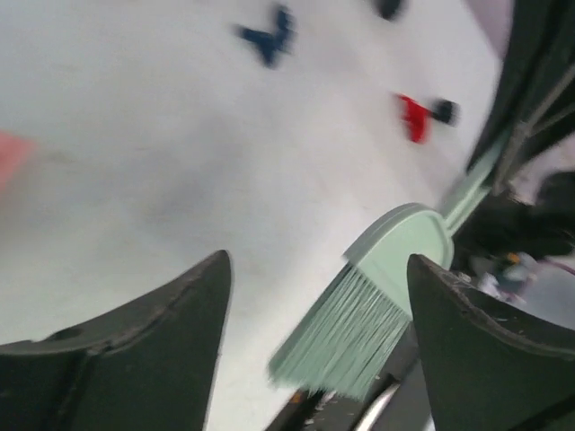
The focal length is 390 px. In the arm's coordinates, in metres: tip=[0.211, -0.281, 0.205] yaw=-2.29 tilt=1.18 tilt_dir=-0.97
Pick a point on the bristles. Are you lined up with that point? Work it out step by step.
Bristles: pixel (349, 337)
Where the gripper would land, going straight down: (198, 286)
Gap right in the picture: about 0.045 m
Gap up in the picture: about -0.032 m
Picture right, in the arm's axes = (cos(yaw), sin(yaw)) = (cos(-2.29), sin(-2.29)) = (-0.659, -0.752)
Picture up, in the arm's axes = (-sin(yaw), cos(yaw)) = (0.752, -0.659)
Move = gap right * picture right + gap up * picture up = 0.045 * (-0.659, -0.752) + (-0.032) * (0.752, -0.659) = (-0.054, -0.013) m
Target = tip + move = (0.211, -0.281) + (-0.054, -0.013) = (0.157, -0.294) m
Distance to move = sqrt((-0.054)^2 + (-0.013)^2) = 0.056 m
Lined up (within 0.02 m)? 0.056 >= 0.02, so no
